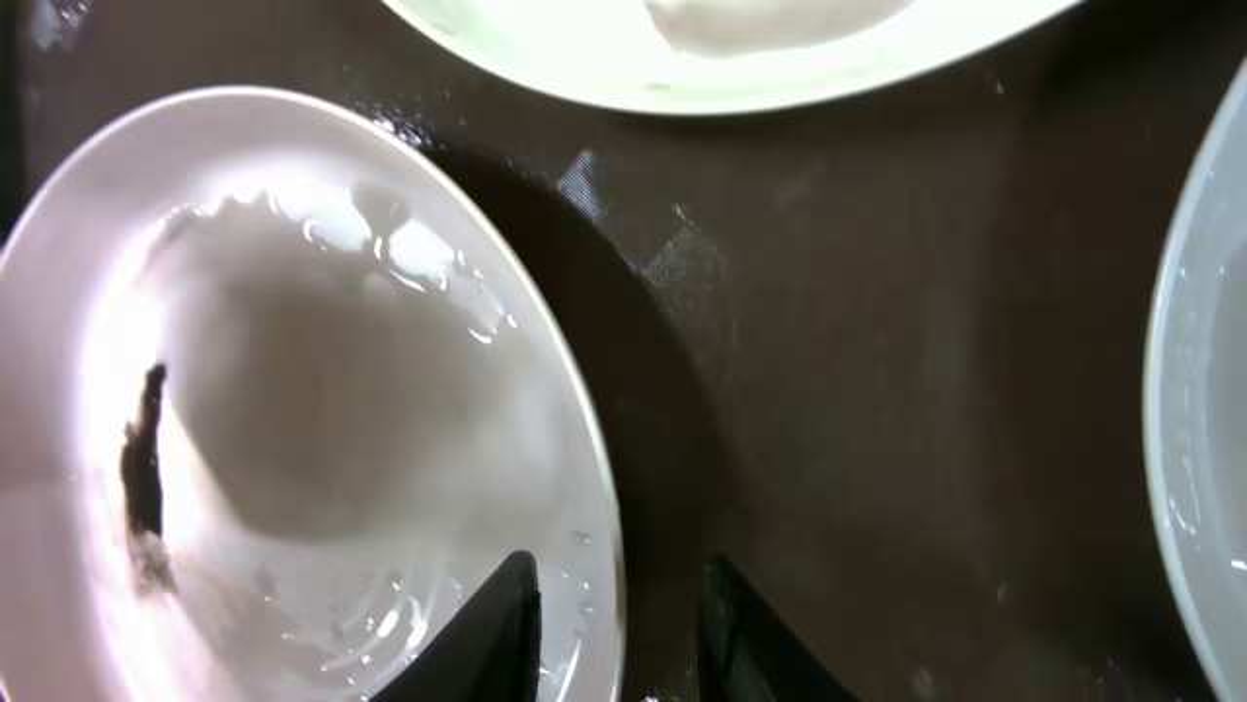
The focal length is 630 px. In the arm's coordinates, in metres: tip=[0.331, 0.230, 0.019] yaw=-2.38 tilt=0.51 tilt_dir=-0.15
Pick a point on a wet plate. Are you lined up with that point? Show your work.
Wet plate: pixel (248, 246)
Where the gripper would land: (662, 529)
Error right in the image ≈ -0.100 m
Error up in the image ≈ 0.056 m
Image right, in the arm's axes = (cos(yaw), sin(yaw)) = (cos(-2.38), sin(-2.38)) = (-0.724, -0.690)
Image up, in the arm's axes = (-sin(yaw), cos(yaw)) = (0.690, -0.724)
Move = error right × image right + error up × image up = -0.100 × (-0.724, -0.690) + 0.056 × (0.690, -0.724) = (0.111, 0.028) m
New position = tip + move = (0.331, 0.230) + (0.111, 0.028) = (0.442, 0.258) m
Length of the move = √(0.111² + 0.028²) = 0.114 m
Lined up (within 0.02 m)? 0.114 ≥ 0.02, so no
